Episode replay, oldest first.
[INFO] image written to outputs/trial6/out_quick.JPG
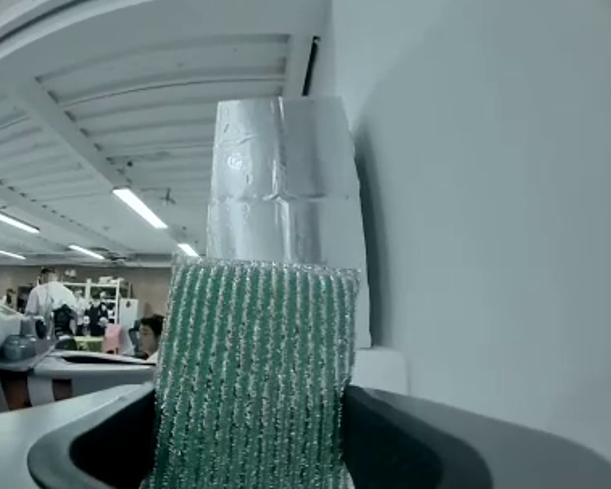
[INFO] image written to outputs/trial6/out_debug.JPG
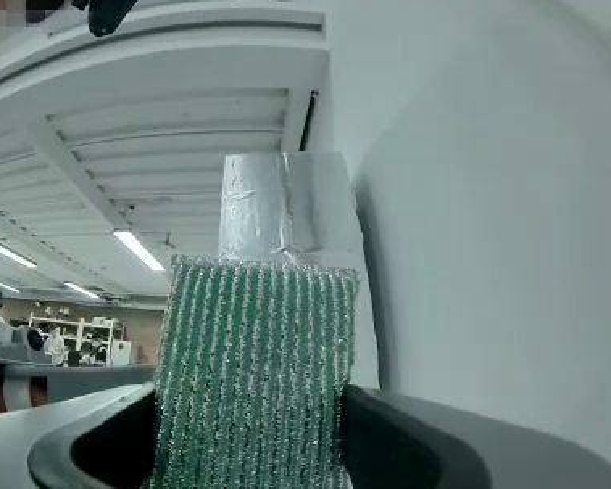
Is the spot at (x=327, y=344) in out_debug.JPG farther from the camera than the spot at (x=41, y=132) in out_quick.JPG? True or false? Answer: false
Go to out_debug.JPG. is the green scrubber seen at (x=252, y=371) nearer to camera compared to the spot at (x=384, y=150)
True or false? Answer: true
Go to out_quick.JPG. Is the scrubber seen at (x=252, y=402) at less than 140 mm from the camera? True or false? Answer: true
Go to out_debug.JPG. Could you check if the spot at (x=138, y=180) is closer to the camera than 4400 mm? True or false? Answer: true
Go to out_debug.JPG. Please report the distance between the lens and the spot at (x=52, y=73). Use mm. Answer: 708 mm
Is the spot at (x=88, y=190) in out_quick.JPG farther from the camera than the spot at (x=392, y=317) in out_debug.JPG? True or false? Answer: true
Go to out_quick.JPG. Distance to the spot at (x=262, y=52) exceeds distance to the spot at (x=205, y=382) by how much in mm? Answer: 1253 mm
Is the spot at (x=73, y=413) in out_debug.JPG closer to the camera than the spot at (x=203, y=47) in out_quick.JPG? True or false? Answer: true
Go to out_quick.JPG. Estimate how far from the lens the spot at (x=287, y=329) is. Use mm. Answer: 84 mm
